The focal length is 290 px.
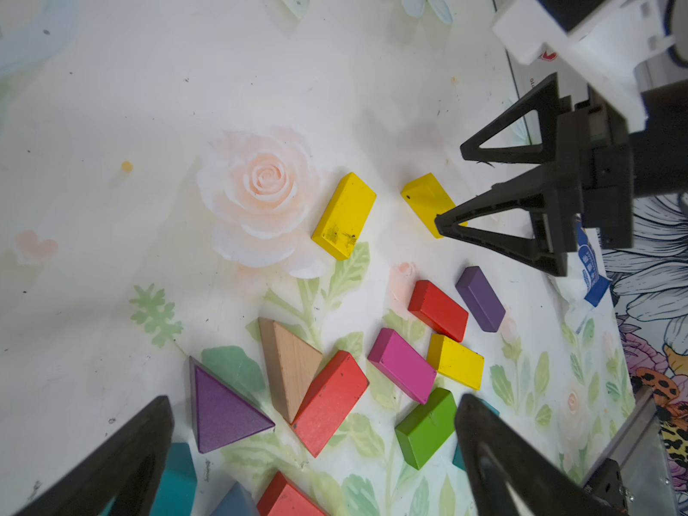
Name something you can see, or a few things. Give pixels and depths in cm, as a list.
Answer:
- purple triangle [222,411]: 14.9 cm
- red brick [330,402]: 20.1 cm

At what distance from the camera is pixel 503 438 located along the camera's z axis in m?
0.080

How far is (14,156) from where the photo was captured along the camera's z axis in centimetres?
13.2

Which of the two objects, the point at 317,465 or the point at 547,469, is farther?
the point at 317,465

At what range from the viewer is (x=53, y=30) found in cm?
14.5

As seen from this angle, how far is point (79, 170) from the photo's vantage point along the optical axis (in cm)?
14.7

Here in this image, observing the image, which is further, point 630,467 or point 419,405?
point 630,467

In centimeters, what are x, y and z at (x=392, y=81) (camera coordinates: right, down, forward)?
(4.7, -16.8, 29.4)

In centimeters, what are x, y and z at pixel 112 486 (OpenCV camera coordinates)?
(-5.5, 5.1, 6.5)

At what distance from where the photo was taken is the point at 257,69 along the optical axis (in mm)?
213

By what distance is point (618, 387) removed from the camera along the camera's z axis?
1.639ft

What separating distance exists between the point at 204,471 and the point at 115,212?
15.1cm

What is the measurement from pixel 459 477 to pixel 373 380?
0.437 feet

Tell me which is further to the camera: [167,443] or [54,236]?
[54,236]

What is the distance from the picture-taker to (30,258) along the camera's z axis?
0.132 m

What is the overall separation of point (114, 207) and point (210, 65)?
0.114m

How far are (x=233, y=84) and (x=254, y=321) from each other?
160 millimetres

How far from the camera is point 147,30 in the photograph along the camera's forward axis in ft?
0.567
